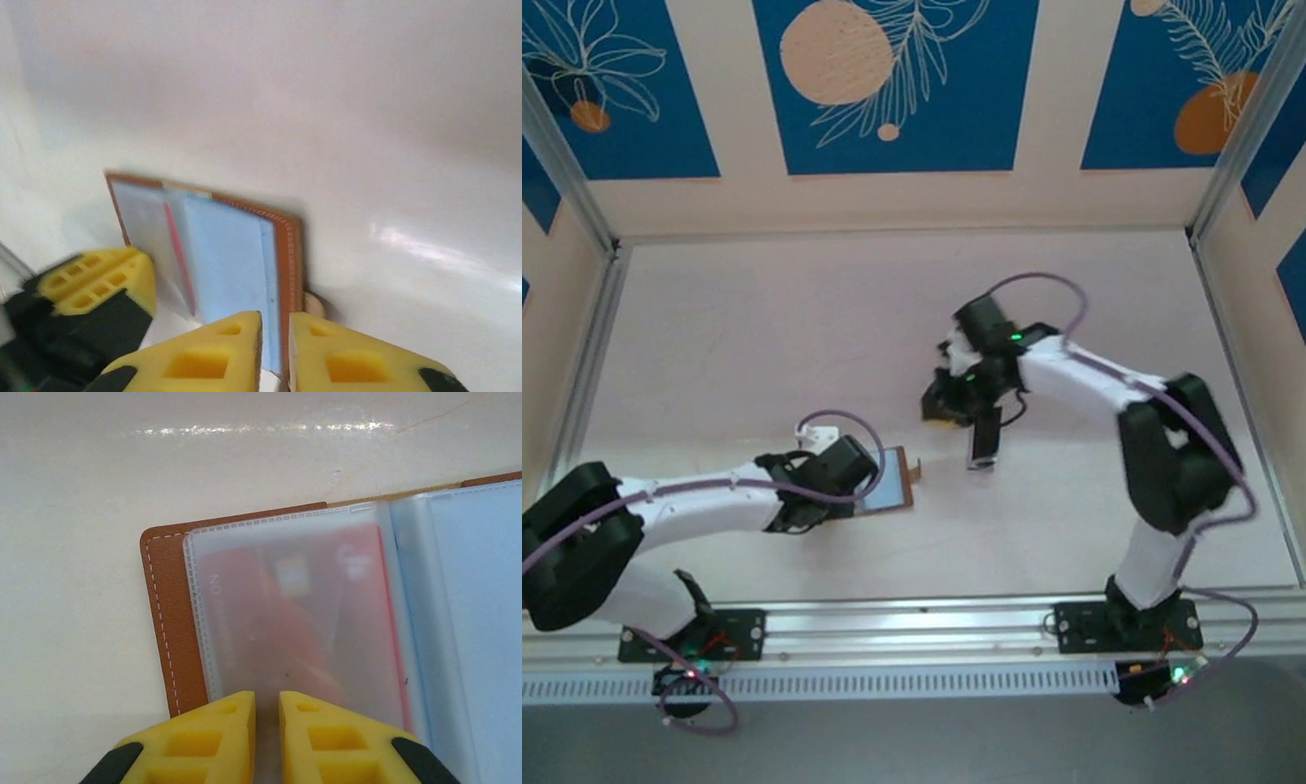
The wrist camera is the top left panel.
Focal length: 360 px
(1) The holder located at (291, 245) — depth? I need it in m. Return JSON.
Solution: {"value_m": 0.164}
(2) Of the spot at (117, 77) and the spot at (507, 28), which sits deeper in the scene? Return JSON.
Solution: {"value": "spot at (117, 77)"}
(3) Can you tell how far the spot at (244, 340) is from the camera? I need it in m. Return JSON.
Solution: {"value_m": 0.074}
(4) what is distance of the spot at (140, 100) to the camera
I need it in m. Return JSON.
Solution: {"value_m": 0.214}
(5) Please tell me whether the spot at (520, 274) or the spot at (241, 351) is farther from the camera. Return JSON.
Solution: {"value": "spot at (520, 274)"}
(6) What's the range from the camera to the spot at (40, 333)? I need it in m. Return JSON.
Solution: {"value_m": 0.193}
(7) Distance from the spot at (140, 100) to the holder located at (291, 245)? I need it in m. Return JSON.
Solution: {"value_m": 0.126}
